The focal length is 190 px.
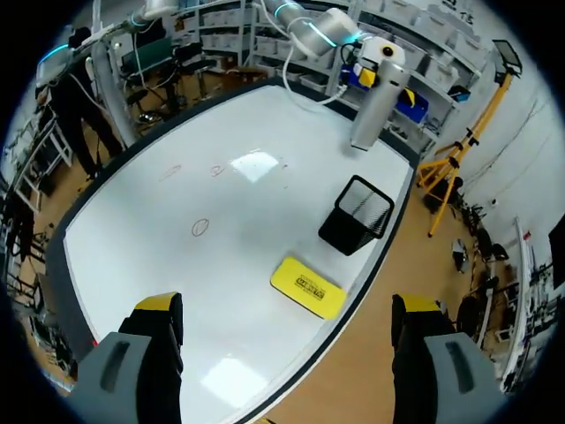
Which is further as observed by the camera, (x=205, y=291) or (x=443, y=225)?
(x=443, y=225)

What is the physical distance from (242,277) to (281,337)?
11.0 centimetres

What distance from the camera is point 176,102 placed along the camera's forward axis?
4.352 ft

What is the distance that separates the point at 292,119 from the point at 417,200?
161.6 centimetres

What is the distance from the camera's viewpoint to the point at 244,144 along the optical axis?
1.325ft

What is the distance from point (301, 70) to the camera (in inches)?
66.47

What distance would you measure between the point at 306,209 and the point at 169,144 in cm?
38.0

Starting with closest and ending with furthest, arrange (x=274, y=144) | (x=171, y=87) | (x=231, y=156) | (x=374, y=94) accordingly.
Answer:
1. (x=374, y=94)
2. (x=231, y=156)
3. (x=274, y=144)
4. (x=171, y=87)

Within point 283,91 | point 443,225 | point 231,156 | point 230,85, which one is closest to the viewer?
point 231,156

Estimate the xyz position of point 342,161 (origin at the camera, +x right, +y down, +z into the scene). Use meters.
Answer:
(0.133, -0.131, 0.417)

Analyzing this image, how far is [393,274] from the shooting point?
3.674 feet

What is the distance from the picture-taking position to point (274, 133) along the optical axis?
434mm

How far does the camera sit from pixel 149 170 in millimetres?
340

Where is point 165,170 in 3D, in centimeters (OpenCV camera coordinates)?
(-27.2, -10.1, 34.4)

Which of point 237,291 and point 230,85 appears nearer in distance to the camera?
point 237,291

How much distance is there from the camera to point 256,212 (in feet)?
1.064

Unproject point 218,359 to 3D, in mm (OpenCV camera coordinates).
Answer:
(-101, 212, 201)

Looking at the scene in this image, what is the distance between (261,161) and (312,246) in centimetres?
20.8

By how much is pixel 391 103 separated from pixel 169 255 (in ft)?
1.464

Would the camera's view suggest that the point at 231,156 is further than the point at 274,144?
No

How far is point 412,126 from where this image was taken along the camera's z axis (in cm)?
141.6

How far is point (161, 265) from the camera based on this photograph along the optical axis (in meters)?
0.254

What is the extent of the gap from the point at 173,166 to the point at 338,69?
1.771m
